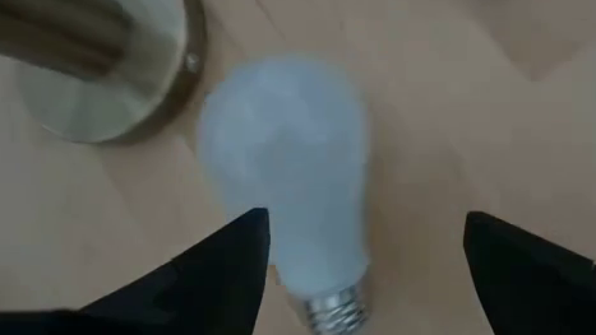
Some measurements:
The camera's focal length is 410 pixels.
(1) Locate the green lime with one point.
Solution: I don't see the green lime anywhere in the frame.
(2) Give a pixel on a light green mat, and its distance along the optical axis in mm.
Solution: I can't spot any light green mat.
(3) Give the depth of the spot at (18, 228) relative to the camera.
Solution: It's roughly 226mm from the lens.
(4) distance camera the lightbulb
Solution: That's 162mm.
